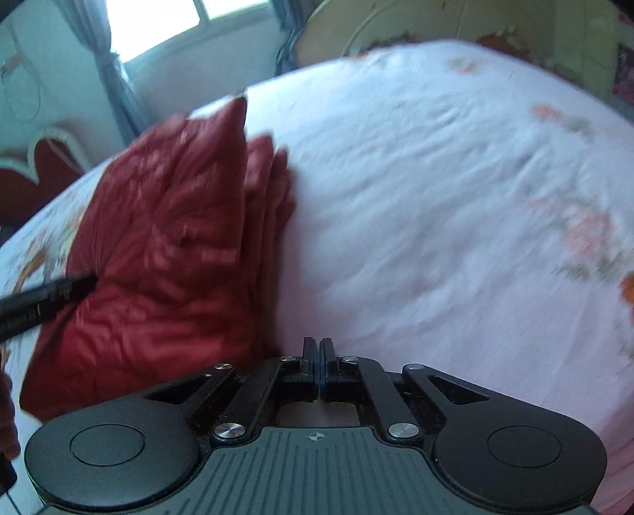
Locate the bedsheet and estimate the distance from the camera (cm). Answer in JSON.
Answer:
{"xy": [436, 198], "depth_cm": 23.9}

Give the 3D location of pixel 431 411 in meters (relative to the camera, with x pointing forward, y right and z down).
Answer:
(0.067, 0.030, 0.035)

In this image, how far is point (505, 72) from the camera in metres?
0.434

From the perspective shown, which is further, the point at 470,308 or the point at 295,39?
the point at 295,39

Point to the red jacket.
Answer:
[166,257]

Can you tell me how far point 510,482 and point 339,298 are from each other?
168mm

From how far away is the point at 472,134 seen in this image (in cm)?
29.3

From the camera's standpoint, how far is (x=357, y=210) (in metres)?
0.249

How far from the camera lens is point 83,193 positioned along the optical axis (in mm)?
546

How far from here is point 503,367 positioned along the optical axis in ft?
0.476

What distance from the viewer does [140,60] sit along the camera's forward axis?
987mm

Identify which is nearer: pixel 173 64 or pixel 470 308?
pixel 470 308

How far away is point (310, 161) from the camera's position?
0.319 metres

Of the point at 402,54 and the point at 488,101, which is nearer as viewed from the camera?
the point at 488,101

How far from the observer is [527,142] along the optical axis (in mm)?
267

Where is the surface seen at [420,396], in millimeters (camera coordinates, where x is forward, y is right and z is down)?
(74, 29, 34)

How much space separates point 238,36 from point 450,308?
155.5cm

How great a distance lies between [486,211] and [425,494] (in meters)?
0.236

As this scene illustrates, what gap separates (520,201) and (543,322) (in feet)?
0.396
